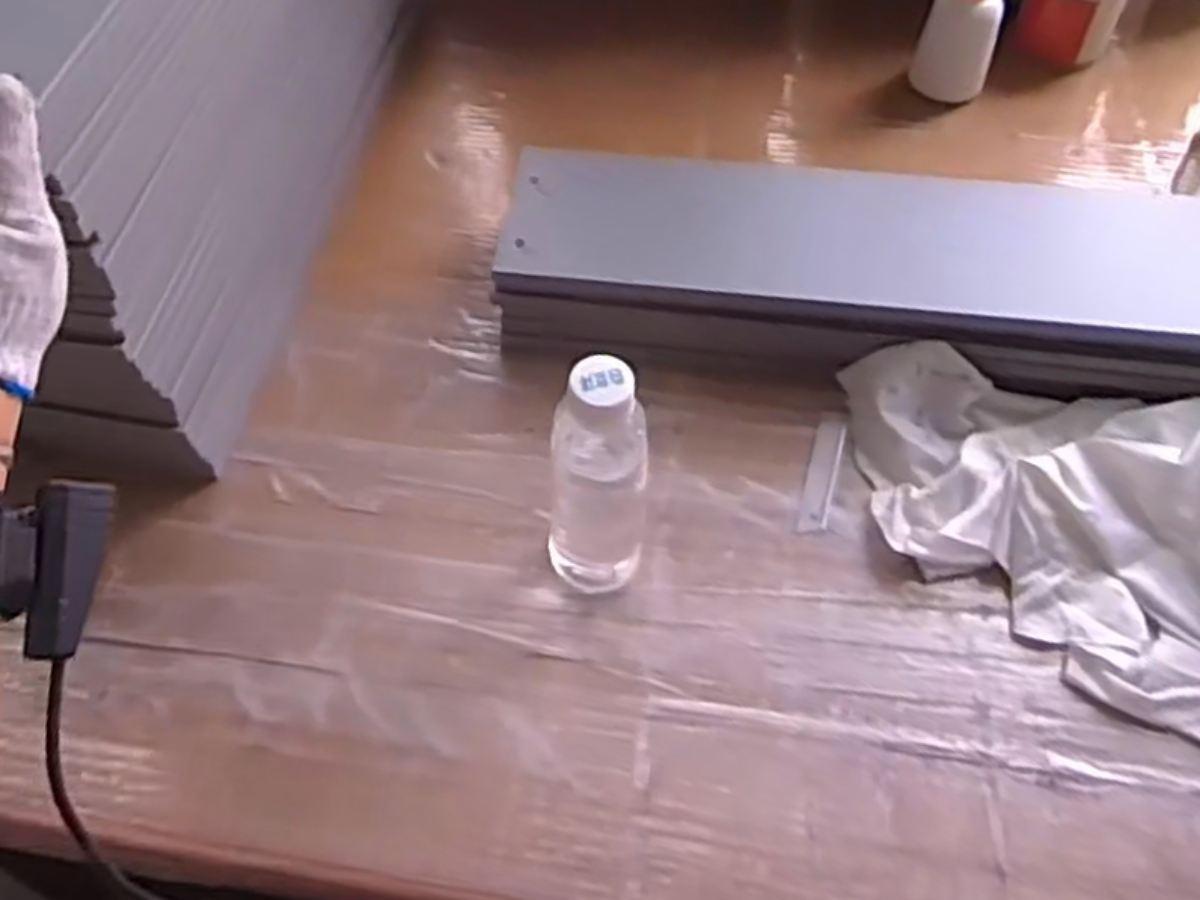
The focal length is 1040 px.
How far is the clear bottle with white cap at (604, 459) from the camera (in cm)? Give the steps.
Edges: (601, 354), (595, 594)
Actual span ≈ 13.3 cm
Apparent span = √((601 - 595)² + (594 - 354)²) = 240 px
Depth = focal length × actual span / apparent span = 1040 × 13.3 / 240 = 57.6 cm
